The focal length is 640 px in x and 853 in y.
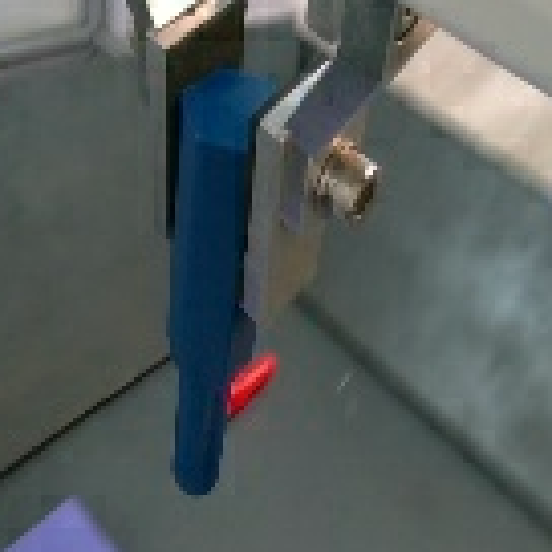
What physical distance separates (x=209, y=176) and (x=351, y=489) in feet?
1.503

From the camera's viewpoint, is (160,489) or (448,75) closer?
(160,489)

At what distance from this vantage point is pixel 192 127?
12.6cm

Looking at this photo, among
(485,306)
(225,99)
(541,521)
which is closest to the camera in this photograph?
(225,99)

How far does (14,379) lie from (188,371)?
1.144 feet

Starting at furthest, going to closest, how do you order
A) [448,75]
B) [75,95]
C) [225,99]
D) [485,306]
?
1. [448,75]
2. [485,306]
3. [75,95]
4. [225,99]

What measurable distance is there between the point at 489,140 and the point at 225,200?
25.47 inches

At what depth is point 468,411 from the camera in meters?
0.629

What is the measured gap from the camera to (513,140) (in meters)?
0.717

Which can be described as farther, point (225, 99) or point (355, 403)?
point (355, 403)

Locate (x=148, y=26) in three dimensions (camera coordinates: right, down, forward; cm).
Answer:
(-2.6, -3.7, 12.8)

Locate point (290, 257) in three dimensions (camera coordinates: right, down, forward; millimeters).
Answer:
(3, -3, 133)

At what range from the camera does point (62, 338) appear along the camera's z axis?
495 millimetres

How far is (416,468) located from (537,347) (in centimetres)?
14.8

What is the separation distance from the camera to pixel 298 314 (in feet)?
2.263

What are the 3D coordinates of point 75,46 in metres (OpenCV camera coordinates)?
(-0.331, -0.282, 1.044)

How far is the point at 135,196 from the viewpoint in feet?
1.861

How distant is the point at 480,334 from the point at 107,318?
359 mm

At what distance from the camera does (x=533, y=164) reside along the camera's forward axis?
0.707m

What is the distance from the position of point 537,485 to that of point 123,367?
1.255ft

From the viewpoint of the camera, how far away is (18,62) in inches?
37.48

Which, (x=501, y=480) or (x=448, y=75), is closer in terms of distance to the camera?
(x=501, y=480)

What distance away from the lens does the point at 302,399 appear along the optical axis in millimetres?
606
